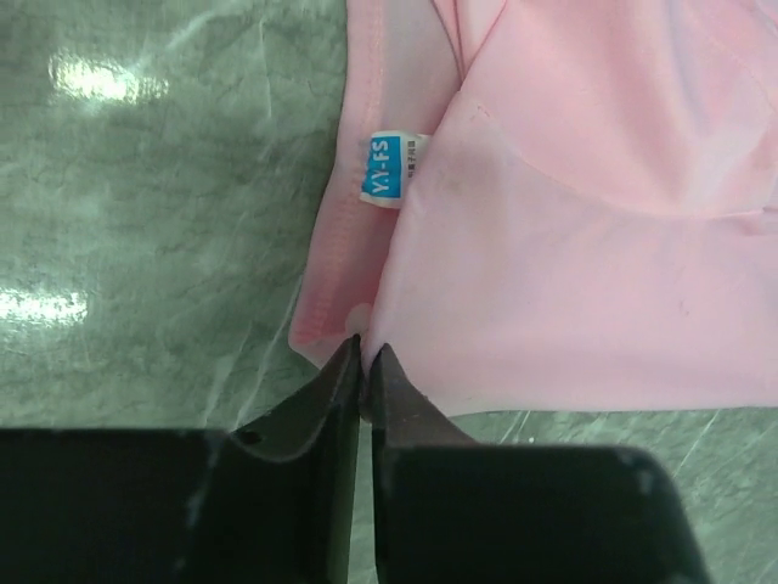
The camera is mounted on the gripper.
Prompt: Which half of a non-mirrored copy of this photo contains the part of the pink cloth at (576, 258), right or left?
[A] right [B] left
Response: A

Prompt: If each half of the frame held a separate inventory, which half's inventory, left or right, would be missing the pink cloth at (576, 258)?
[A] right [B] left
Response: B

